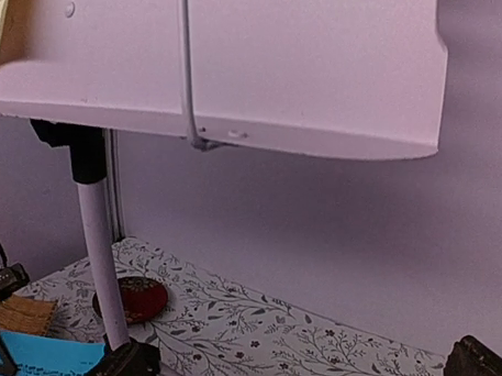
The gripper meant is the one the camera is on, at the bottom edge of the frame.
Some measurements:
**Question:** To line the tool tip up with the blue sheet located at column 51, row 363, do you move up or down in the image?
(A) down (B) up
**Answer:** (A)

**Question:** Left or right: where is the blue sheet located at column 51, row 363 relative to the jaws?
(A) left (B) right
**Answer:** (A)

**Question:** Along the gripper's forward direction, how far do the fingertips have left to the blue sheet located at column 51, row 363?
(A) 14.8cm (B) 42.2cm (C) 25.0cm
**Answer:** (A)

